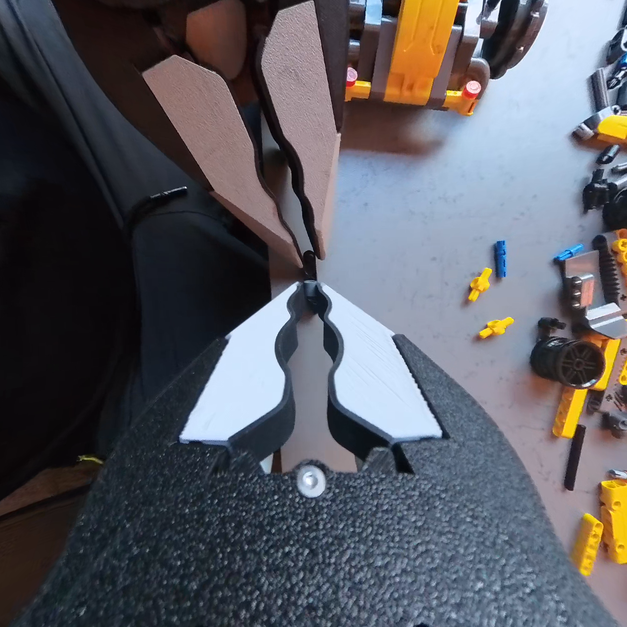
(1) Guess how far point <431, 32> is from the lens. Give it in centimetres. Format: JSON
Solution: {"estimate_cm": 12.2}
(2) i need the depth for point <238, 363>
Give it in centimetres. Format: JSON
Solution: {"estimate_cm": 8.4}
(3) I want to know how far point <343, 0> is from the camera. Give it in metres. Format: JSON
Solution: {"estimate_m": 0.093}
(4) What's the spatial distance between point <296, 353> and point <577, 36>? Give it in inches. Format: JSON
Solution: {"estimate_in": 10.7}
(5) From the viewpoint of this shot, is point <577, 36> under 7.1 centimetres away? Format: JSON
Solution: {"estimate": false}
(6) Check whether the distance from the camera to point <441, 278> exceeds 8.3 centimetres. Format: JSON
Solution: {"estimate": true}
